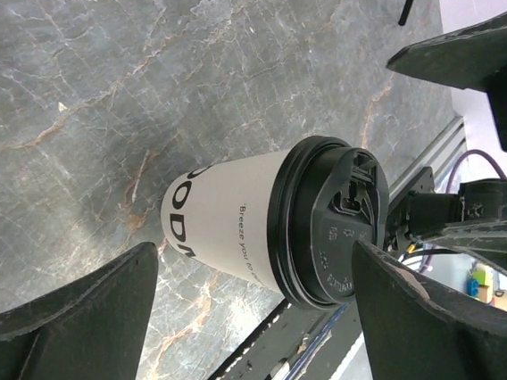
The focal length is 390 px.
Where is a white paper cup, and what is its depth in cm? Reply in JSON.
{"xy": [250, 221], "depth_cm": 18.2}
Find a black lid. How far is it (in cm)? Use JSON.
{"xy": [328, 201], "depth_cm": 17.7}
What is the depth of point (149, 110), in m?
0.246
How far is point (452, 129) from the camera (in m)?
0.675
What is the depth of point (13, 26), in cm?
19.0
